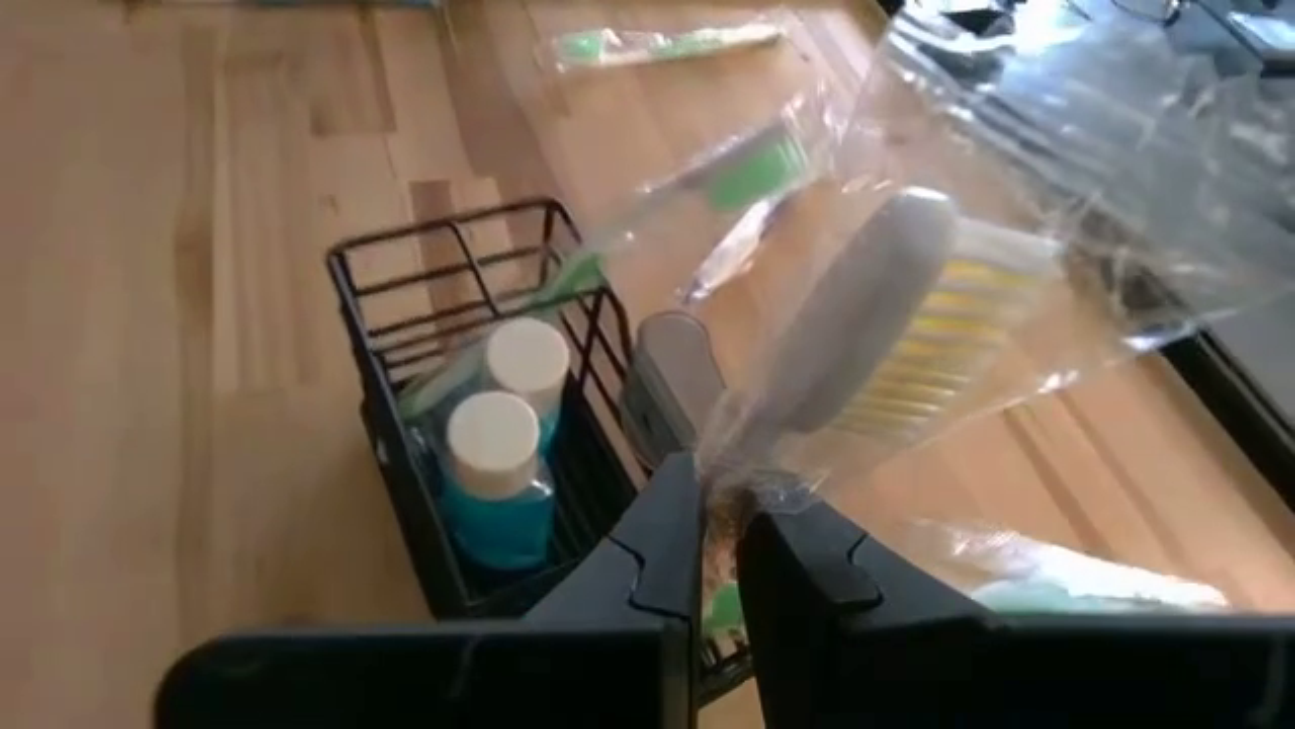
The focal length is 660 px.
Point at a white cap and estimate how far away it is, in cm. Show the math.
Location: (492, 434)
Edges: (493, 391), (493, 499)
Span in the image = 499 - 391 = 108 px
Real span ≈ 2.8 cm
Depth = focal length × real span / span in the image = 660 × 2.8 / 108 = 17.1 cm
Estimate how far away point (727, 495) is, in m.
0.096
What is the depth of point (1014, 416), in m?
0.339
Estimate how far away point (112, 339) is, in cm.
26.2
